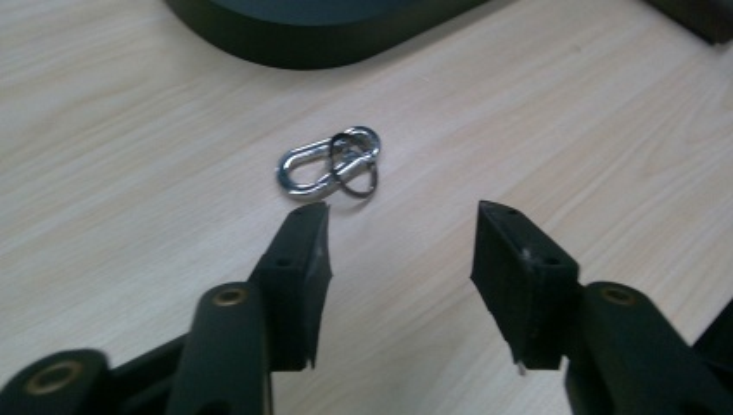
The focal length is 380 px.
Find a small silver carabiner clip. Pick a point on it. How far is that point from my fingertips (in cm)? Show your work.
Where the fingertips would meet: pixel (398, 232), depth ≈ 11.4 cm
Small silver carabiner clip: pixel (350, 151), depth ≈ 17.2 cm
Forward = object depth - fingertip depth = 17.2 - 11.4 = 5.8 cm
Right of the fingertips ≈ -1.7 cm
Down from the fingertips ≈ -3.3 cm
Total distance = √(forward² + right² + down²) = √(5.8² + (-1.7)² + (-3.3)²) = 6.9 cm
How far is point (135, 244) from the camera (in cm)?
14.6
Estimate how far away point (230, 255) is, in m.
0.152
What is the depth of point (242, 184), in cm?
16.1
